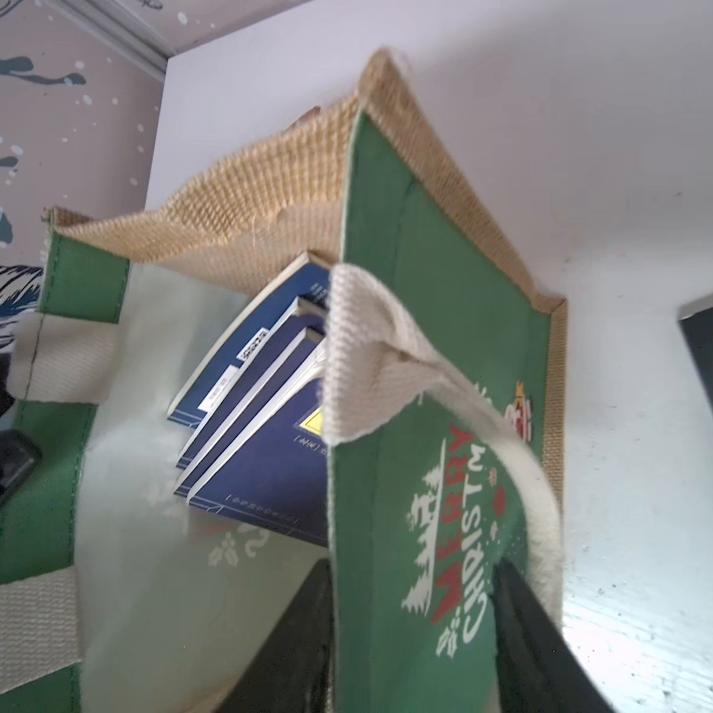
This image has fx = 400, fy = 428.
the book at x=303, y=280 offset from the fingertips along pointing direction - 12.5 centimetres
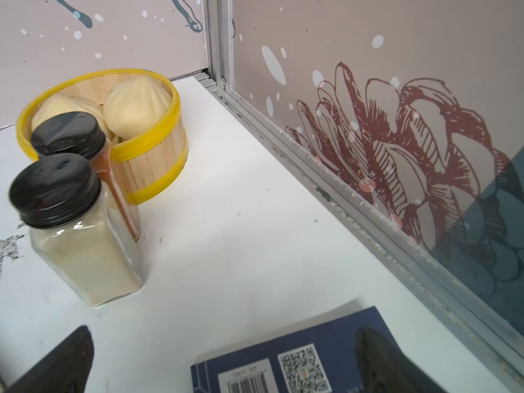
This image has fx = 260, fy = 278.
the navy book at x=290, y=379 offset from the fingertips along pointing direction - 3.2 centimetres
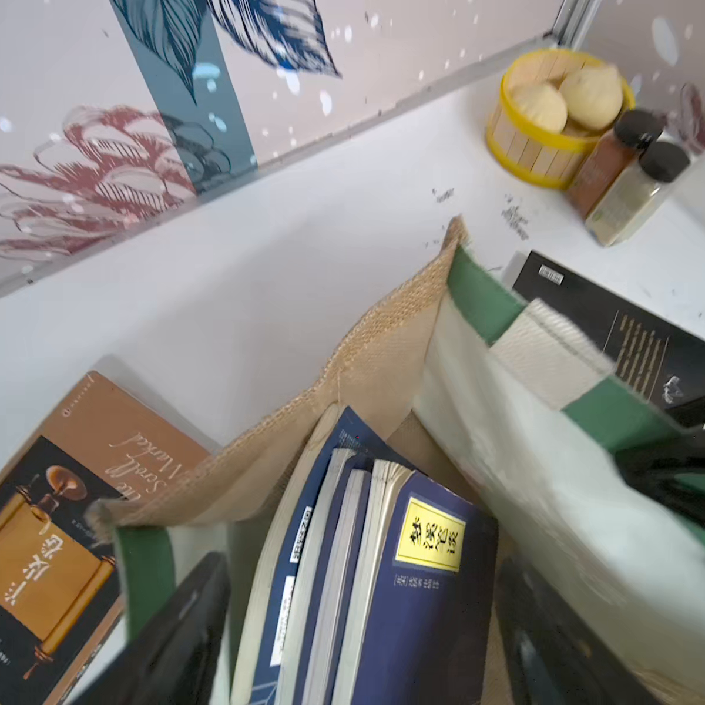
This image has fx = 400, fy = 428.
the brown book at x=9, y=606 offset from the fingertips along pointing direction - 12.2 centimetres
